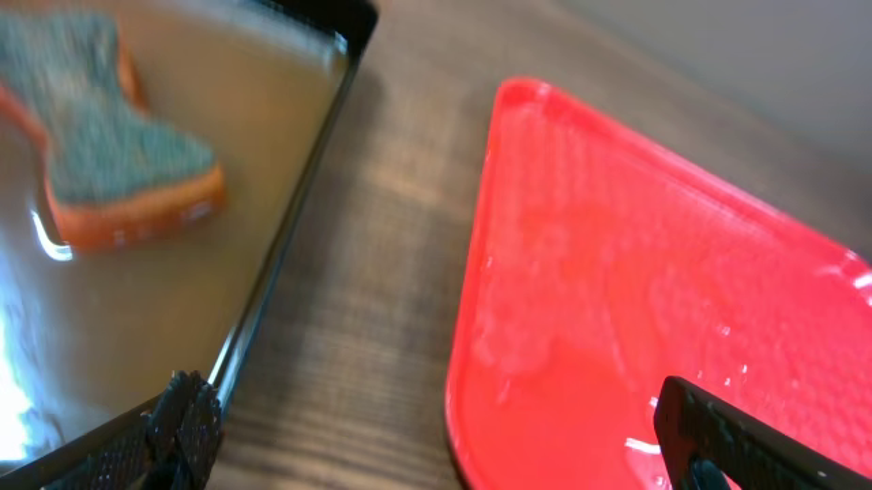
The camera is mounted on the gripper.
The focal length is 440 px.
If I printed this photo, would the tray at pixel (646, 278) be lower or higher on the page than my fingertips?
Higher
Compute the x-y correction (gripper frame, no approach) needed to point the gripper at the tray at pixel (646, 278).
5.3 inches to the right; 2.8 inches down
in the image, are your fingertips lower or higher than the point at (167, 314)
Lower
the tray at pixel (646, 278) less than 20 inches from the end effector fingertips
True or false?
True
